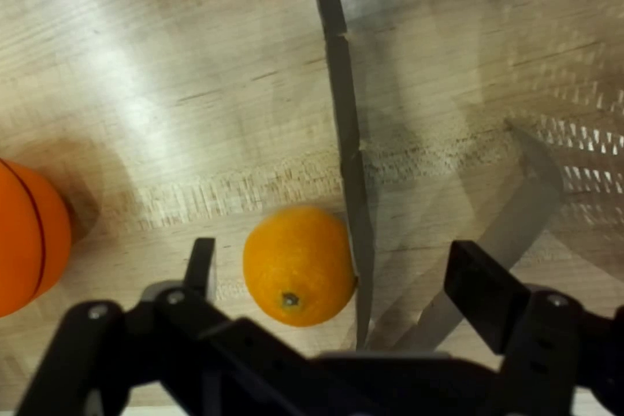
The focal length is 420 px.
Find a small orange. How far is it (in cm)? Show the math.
Pixel: (299, 275)
Edge pixels: (287, 208), (307, 325)
Size in the image = √((307 − 287)² + (325 − 208)²) = 119 px
Real size ≈ 5.4 cm
Distance = focal length × real size / size in the image = 420 × 5.4 / 119 = 19.1 cm
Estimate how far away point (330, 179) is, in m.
0.22
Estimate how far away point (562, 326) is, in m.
0.10
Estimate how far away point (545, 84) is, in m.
0.18
